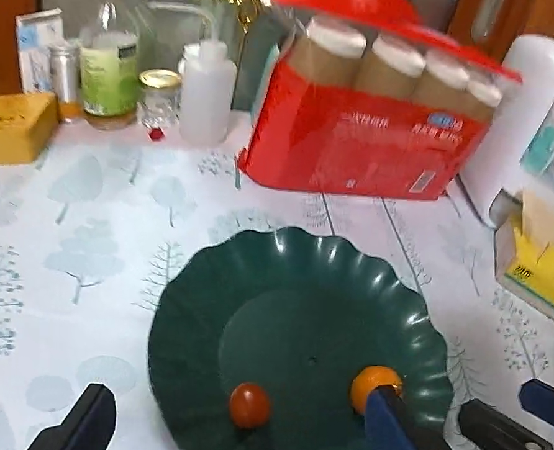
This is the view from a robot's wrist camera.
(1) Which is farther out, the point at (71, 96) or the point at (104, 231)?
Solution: The point at (71, 96)
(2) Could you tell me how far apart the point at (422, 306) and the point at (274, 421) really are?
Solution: Approximately 16.9 centimetres
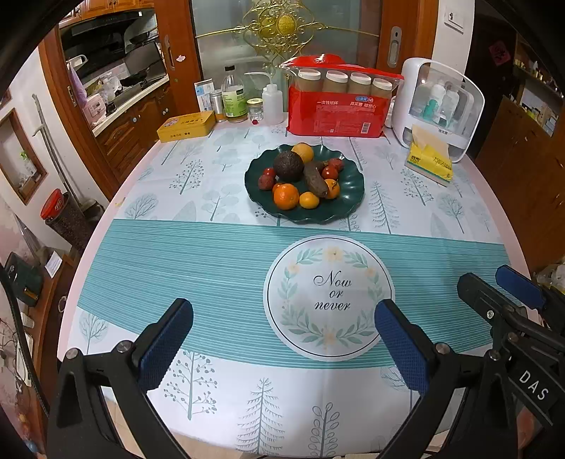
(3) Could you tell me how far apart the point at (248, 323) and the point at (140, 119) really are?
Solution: Approximately 172.9 centimetres
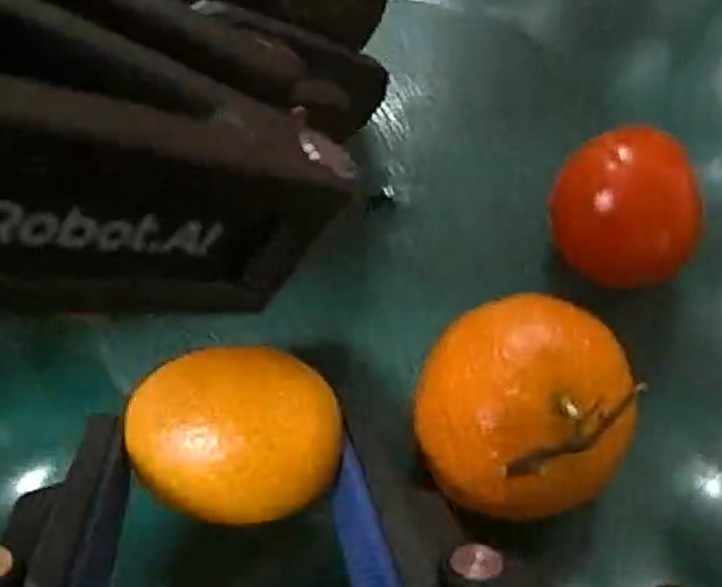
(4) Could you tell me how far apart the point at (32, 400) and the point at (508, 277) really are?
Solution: Approximately 10.6 centimetres
